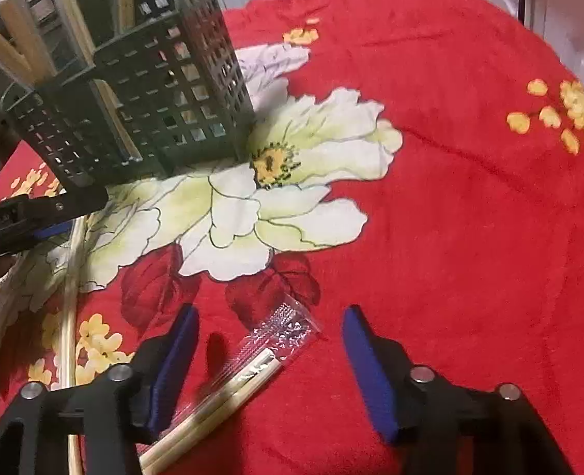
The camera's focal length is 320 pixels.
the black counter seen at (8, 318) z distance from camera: black counter not visible
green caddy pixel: (150, 100)
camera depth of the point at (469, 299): 4.5 inches
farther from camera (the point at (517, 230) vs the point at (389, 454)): the point at (517, 230)
